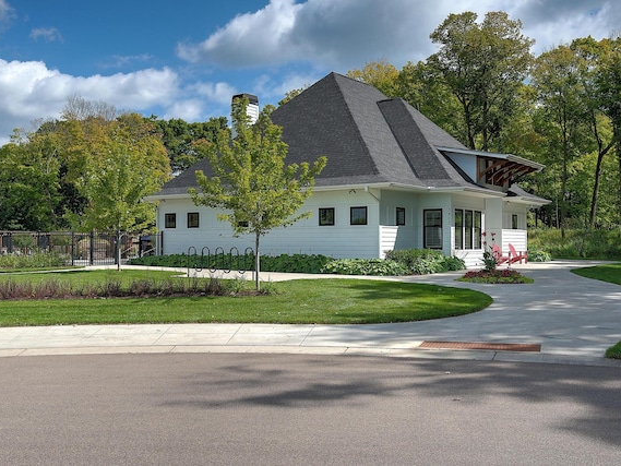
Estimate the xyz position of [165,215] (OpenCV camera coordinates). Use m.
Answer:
(-7.46, -0.90, 30.65)

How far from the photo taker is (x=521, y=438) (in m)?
5.24

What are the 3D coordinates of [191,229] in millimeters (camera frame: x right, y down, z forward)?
(-5882, -161, 29504)

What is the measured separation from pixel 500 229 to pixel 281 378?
80.8 ft

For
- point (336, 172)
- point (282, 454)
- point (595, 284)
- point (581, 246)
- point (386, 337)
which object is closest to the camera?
point (282, 454)

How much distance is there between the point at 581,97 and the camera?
4093 centimetres

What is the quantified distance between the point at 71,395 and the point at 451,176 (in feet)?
70.5

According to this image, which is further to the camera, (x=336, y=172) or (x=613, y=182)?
(x=613, y=182)

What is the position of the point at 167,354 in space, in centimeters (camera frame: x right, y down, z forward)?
(-226, 192, 945)

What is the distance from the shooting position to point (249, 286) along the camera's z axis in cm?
1587

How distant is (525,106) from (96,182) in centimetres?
3415

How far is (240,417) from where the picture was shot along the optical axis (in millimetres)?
5938

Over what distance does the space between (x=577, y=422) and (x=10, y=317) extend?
11.0m

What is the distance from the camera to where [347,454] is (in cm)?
490

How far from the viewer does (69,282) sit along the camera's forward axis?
54.7 feet

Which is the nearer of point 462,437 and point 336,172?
point 462,437

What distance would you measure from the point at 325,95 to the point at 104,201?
12.5 metres

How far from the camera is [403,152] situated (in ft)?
93.2

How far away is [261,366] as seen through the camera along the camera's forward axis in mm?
8387

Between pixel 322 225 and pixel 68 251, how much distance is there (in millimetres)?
16396

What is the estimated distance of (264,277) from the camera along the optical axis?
21.1m

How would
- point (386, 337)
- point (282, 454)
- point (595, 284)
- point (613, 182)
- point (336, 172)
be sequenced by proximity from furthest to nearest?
point (613, 182), point (336, 172), point (595, 284), point (386, 337), point (282, 454)

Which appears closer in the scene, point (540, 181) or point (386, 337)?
point (386, 337)
